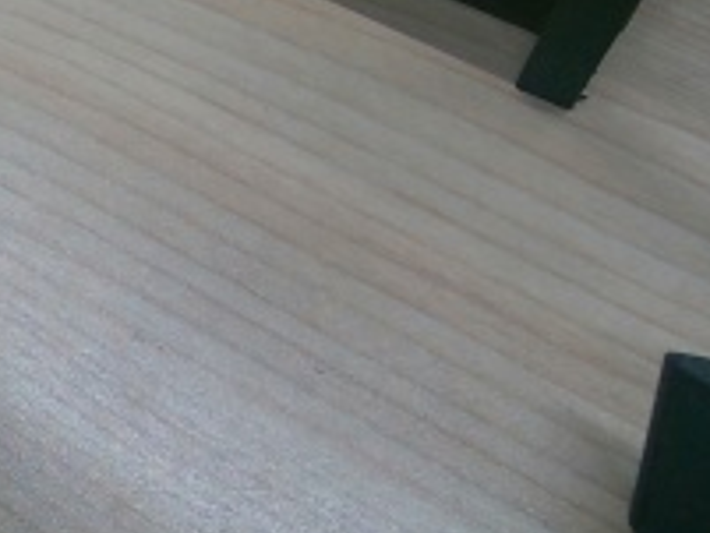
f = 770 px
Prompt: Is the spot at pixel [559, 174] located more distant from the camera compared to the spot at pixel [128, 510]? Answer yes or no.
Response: yes

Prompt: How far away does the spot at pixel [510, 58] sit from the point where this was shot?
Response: about 175 mm

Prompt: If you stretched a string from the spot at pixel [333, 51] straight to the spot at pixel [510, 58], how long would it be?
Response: about 37 mm

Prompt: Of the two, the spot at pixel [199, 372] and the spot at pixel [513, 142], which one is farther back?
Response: the spot at pixel [513, 142]

